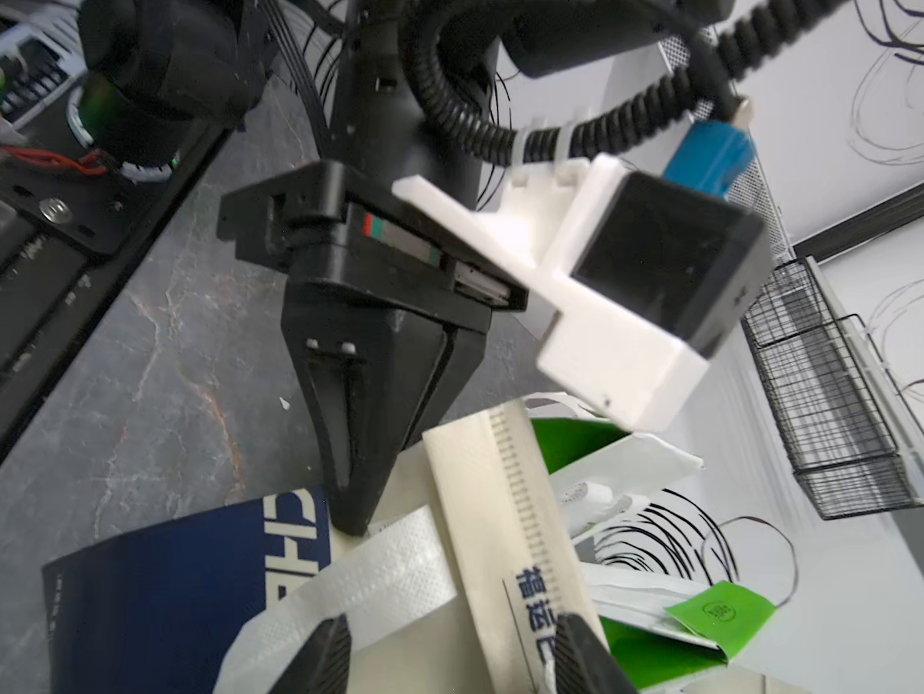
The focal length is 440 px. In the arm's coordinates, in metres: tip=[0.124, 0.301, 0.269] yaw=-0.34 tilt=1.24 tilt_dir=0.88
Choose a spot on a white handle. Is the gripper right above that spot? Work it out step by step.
White handle: at (374, 578)
Spot straight below the gripper: (272, 665)
Gap right in the picture: about 0.003 m
Gap up in the picture: about 0.017 m
Picture right, in the arm's axes = (cos(yaw), sin(yaw)) = (cos(-0.34), sin(-0.34)) = (0.943, -0.333)
Picture up, in the arm's axes = (-sin(yaw), cos(yaw)) = (0.333, 0.943)
Move = gap right * picture right + gap up * picture up = 0.003 * (0.943, -0.333) + 0.017 * (0.333, 0.943) = (0.008, 0.015) m
Target = tip + move = (0.124, 0.301) + (0.008, 0.015) = (0.132, 0.316) m
Distance to move = sqrt(0.008^2 + 0.015^2) = 0.017 m
Lined up (within 0.02 m)? 0.017 < 0.02, so yes
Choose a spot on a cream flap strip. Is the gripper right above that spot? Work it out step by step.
Cream flap strip: at (509, 538)
Spot straight below the gripper: (272, 665)
Gap right in the picture: about 0.017 m
Gap up in the picture: about 0.023 m
Picture right, in the arm's axes = (cos(yaw), sin(yaw)) = (cos(-0.34), sin(-0.34)) = (0.943, -0.333)
Picture up, in the arm's axes = (-sin(yaw), cos(yaw)) = (0.333, 0.943)
Move = gap right * picture right + gap up * picture up = 0.017 * (0.943, -0.333) + 0.023 * (0.333, 0.943) = (0.024, 0.016) m
Target = tip + move = (0.124, 0.301) + (0.024, 0.016) = (0.148, 0.317) m
Distance to move = sqrt(0.024^2 + 0.016^2) = 0.029 m
Lined up (within 0.02 m)? 0.029 >= 0.02, so no
